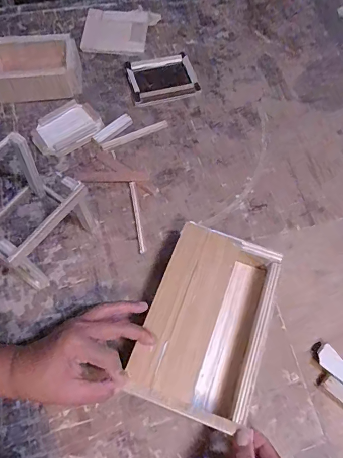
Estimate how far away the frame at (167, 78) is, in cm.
63.7
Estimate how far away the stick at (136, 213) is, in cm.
52.2
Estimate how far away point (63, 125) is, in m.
0.574
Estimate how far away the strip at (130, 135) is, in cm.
58.7
